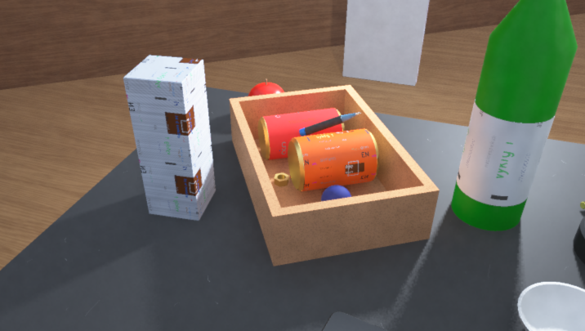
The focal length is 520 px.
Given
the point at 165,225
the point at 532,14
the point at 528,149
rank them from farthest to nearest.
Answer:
the point at 165,225 → the point at 528,149 → the point at 532,14

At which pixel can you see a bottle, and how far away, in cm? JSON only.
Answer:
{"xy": [515, 107], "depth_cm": 57.0}

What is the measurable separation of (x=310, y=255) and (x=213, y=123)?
0.369 m

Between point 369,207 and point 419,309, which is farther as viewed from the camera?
point 369,207

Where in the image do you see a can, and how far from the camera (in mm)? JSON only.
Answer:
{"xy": [332, 159], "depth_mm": 676}

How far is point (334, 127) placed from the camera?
770 mm

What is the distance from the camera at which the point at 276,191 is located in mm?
723

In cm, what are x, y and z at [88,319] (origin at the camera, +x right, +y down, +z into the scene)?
(-21.6, 16.3, 53.5)

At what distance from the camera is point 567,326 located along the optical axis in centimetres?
53.3

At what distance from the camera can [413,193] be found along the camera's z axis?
60.2cm

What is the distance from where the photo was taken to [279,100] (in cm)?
81.6

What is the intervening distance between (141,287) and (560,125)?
2.539 m

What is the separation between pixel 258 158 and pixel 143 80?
6.88 inches

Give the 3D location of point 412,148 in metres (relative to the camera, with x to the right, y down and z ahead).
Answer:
(0.190, -0.027, 0.828)

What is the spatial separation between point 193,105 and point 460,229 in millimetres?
369

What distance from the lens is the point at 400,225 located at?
24.53 inches

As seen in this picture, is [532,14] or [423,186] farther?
[423,186]

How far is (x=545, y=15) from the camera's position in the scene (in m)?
0.530

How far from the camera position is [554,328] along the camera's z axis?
53.1cm

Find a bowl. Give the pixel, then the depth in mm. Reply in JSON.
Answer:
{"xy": [570, 323], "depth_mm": 536}
